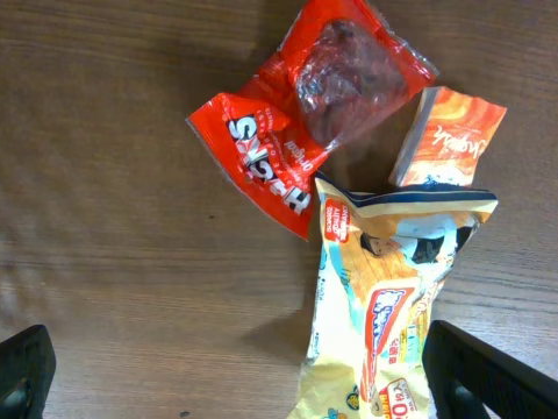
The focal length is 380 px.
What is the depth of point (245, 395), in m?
0.326
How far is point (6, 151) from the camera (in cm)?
28.2
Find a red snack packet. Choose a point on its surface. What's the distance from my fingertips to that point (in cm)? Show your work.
Where the fingertips would meet: at (238, 344), depth ≈ 9.5 cm
Red snack packet: at (342, 75), depth ≈ 24.2 cm
Ahead = object depth - fingertip depth = 24.2 - 9.5 = 14.7 cm
Right of the fingertips ≈ 6.5 cm
Down from the fingertips ≈ -12.1 cm
Straight-line distance = √(ahead² + right² + down²) = √(14.7² + 6.5² + (-12.1)²) = 20.1 cm
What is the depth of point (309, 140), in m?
0.249
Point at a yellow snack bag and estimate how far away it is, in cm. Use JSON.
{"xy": [396, 234], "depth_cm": 24.6}
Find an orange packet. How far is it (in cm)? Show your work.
Position in the image: (456, 121)
Edge pixels: (432, 183), (466, 95)
Size in the image = √((466 - 432)² + (183 - 95)²) = 94 px
Real size ≈ 6.2 cm
Distance = focal length × real size / size in the image = 380 × 6.2 / 94 = 25.1 cm
